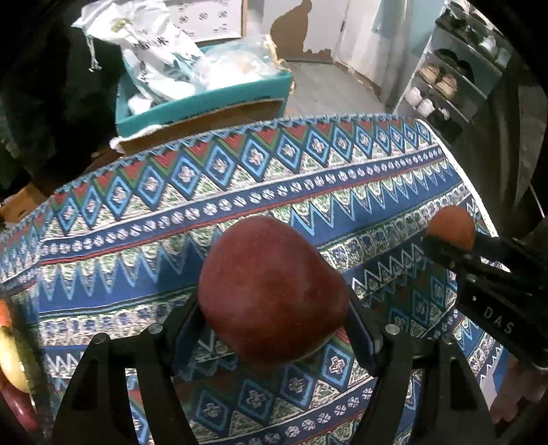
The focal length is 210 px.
**Tell me if the spot at x=202, y=141 is nearer to the camera than 8 cm. True or false?**
false

**How far off is the spot at x=272, y=383 from whoever took this picture?**
13.2 cm

**Of the spot at x=437, y=235 and the spot at x=431, y=103, which sits deeper in the scene?**
the spot at x=431, y=103

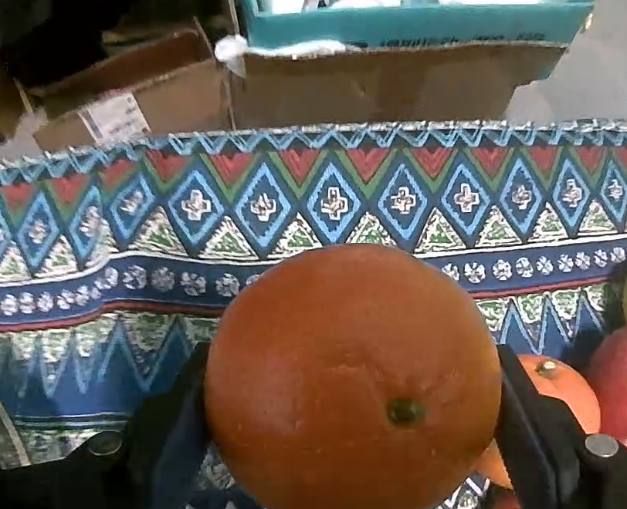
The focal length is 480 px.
**Tell me if the spot at x=0, y=66 is nearer to the camera than 100 cm. True or false?**
true

**How far off is the spot at x=53, y=386 from whoever took this picture?**
20.5 cm

**Of the spot at x=619, y=116 and the spot at x=313, y=487, which sits deeper in the scene?**
the spot at x=619, y=116

